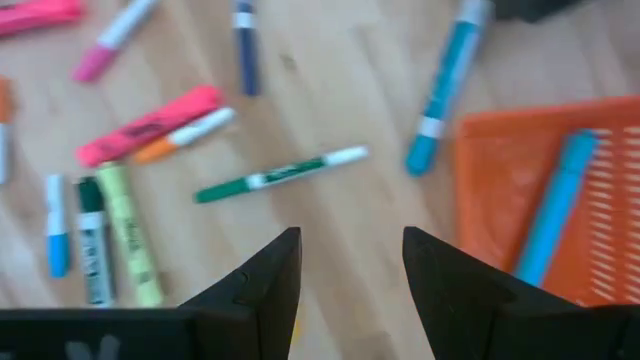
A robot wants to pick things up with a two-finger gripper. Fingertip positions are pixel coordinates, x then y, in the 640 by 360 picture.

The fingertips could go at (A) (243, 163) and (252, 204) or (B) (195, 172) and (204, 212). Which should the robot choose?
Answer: A

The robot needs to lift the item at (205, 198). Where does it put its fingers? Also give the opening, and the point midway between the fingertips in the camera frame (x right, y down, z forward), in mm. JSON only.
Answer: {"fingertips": [[256, 161], [265, 199]], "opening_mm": 31, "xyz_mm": [-46, -1, 251]}

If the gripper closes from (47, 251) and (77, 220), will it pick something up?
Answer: No

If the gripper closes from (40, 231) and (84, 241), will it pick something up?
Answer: Yes

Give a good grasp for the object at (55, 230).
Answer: [[40, 230], [81, 229]]

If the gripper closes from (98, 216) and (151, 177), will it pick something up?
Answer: No

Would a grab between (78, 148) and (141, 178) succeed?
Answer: Yes

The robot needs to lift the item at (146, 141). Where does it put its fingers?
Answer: [[71, 136], [162, 185]]

